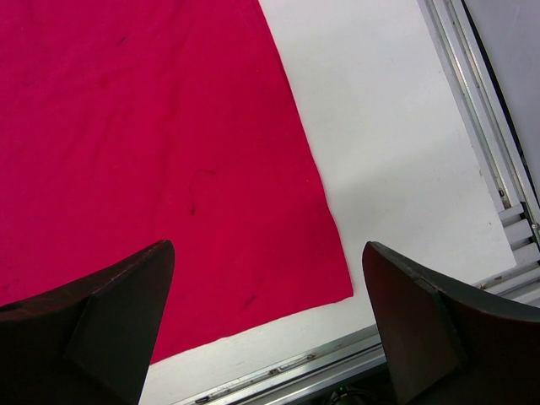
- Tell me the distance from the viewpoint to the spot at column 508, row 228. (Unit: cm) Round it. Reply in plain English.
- Seen from the camera, the spot at column 508, row 228 lies at a depth of 38 cm.
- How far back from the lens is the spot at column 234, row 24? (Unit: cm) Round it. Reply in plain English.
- The camera is separated from the spot at column 234, row 24 by 35 cm.
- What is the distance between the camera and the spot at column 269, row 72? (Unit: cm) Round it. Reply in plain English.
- Relative to the camera, the spot at column 269, row 72 sits at a depth of 35 cm.
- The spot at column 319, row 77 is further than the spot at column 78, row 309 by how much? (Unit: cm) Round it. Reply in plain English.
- Along the viewing axis, the spot at column 319, row 77 lies beyond the spot at column 78, row 309 by 27 cm.
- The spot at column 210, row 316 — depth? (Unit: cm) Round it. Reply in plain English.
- By my estimate, the spot at column 210, row 316 is 36 cm from the camera.
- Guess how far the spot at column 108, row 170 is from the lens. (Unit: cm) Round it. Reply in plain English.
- Looking through the camera, the spot at column 108, row 170 is about 35 cm away.
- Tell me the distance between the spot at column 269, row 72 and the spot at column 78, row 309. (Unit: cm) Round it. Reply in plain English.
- Measured point to point, the spot at column 269, row 72 and the spot at column 78, row 309 are 32 cm apart.
